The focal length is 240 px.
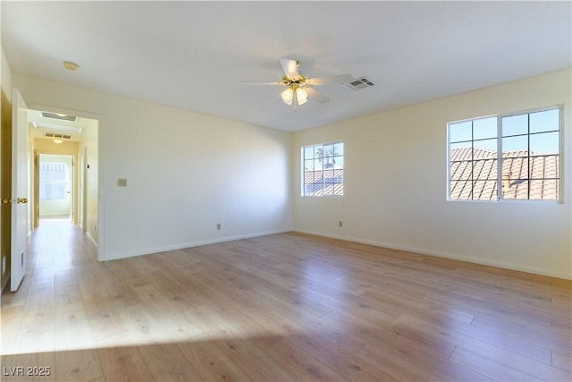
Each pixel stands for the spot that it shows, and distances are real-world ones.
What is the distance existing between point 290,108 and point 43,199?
35.5ft

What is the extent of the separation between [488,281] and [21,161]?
5622 mm

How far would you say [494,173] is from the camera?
3.58 m

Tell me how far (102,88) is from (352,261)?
178 inches

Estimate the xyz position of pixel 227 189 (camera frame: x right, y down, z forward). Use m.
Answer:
(-1.25, -0.04, 5.17)

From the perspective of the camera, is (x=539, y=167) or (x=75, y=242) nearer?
(x=539, y=167)

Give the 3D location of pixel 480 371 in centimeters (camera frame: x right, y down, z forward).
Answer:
(118, 110, 147)

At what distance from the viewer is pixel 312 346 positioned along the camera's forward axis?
1.71 metres

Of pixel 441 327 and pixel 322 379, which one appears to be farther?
pixel 441 327

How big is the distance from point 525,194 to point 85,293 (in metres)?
5.57

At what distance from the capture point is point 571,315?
2.12 meters

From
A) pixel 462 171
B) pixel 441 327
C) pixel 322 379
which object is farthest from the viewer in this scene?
pixel 462 171

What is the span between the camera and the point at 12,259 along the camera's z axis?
2.52 metres

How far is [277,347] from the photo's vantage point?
1.70 meters

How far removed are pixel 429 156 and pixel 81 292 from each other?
202 inches

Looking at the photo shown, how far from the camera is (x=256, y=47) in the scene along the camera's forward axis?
2.47 m

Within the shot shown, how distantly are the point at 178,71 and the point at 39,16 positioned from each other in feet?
3.95

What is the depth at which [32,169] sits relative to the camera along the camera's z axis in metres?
6.47

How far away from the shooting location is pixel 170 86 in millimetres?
3443

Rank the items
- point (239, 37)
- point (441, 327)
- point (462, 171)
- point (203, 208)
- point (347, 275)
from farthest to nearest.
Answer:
point (203, 208)
point (462, 171)
point (347, 275)
point (239, 37)
point (441, 327)

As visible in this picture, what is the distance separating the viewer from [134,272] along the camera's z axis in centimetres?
320

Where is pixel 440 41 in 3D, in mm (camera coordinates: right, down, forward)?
(1517, -1469, 2379)
